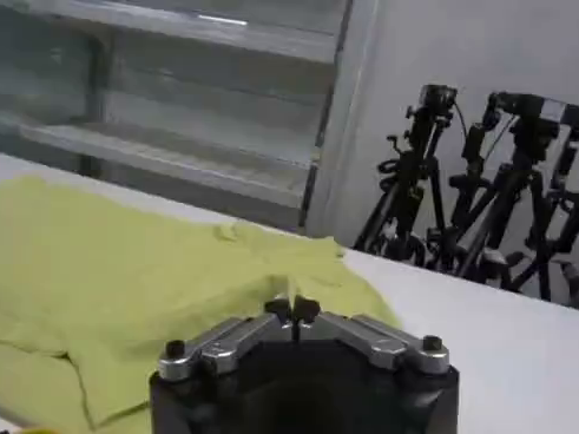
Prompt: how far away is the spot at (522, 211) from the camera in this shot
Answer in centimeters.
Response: 130.1cm

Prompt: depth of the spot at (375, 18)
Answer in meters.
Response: 1.363m

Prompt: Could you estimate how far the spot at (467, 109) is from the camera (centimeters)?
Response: 138.9cm

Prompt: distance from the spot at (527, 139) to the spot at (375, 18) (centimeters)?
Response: 68.0cm

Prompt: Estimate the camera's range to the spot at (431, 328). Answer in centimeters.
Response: 38.7cm

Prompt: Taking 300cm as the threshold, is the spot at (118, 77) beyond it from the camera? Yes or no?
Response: no

